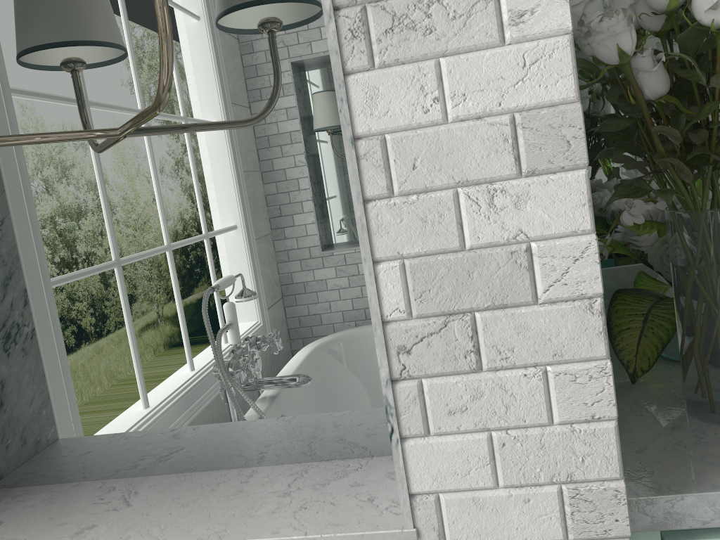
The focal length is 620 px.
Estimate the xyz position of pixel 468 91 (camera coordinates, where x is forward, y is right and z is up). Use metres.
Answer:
(0.63, 0.11, 0.15)

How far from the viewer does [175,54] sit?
0.86 meters

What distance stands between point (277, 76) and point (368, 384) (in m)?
0.45

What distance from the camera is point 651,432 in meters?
0.89

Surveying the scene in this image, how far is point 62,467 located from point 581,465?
2.52 feet

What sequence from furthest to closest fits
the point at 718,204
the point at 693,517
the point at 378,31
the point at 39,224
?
1. the point at 39,224
2. the point at 718,204
3. the point at 693,517
4. the point at 378,31

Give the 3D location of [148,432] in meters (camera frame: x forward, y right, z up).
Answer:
(0.94, -0.32, -0.28)

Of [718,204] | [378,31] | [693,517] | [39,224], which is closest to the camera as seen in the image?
[378,31]

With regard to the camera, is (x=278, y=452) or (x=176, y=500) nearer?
(x=176, y=500)

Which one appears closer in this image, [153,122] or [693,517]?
[693,517]

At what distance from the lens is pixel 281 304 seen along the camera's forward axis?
2.90 feet

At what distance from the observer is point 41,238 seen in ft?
3.03

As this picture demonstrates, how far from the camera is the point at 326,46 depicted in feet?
2.72

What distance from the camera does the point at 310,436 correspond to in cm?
90

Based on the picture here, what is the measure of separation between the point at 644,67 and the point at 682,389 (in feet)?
1.79

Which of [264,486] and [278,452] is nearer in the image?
[264,486]

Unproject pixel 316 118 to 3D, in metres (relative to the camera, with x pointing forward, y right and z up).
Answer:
(0.84, -0.06, 0.17)

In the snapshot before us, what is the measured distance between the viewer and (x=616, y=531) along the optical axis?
67 centimetres

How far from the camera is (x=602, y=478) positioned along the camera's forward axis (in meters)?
0.67

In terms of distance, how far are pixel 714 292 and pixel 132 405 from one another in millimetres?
847

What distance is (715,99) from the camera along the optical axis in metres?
0.77

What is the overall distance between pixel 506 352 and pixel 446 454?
0.13 m

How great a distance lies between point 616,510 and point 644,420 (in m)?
0.30
